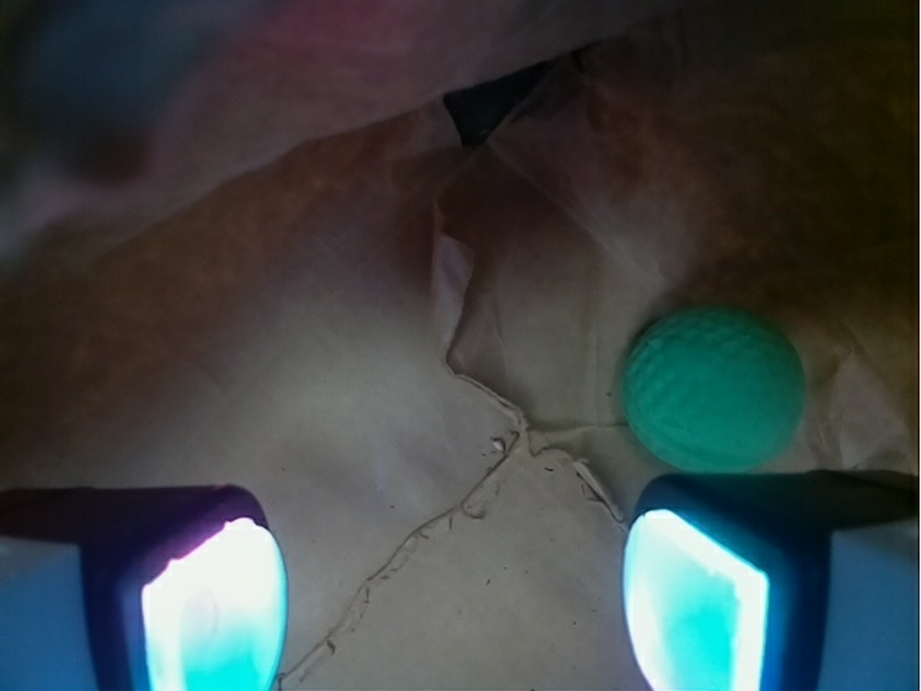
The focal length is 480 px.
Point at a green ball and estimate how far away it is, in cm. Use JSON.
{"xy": [714, 380], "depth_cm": 9.7}
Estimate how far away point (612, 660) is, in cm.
12.3
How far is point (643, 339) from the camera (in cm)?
11.3
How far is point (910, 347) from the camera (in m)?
0.097
